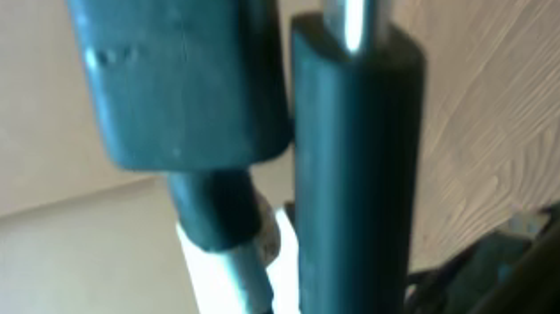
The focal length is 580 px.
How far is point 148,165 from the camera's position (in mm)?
67

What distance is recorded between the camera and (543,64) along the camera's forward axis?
1.493ft

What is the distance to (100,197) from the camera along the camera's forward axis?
3.450ft

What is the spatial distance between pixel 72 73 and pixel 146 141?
2.087 ft

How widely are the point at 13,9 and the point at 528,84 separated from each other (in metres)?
0.454

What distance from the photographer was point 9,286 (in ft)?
3.243

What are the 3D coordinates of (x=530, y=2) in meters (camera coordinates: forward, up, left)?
(0.451, 0.124, -0.200)

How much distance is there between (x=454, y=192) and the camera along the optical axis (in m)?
0.680

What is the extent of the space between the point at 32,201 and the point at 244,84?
95.3 cm

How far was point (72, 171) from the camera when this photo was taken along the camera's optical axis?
87.9 cm

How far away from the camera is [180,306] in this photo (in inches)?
38.63

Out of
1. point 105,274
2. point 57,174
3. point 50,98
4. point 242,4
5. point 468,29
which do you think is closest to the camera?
point 242,4

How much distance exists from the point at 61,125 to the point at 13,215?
366 mm

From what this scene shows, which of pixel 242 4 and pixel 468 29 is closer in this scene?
pixel 242 4

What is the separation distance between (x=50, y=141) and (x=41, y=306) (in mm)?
343

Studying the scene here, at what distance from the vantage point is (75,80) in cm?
67.3

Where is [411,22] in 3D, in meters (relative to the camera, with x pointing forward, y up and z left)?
(0.668, 0.155, -0.153)

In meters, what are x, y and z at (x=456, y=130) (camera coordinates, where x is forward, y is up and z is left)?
(0.634, 0.030, -0.198)

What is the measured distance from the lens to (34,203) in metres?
0.943

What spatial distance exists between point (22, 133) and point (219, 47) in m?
0.745

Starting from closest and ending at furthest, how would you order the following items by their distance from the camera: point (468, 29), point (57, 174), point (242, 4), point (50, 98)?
point (242, 4), point (468, 29), point (50, 98), point (57, 174)

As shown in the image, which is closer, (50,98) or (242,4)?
(242,4)

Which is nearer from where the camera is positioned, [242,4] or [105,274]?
[242,4]
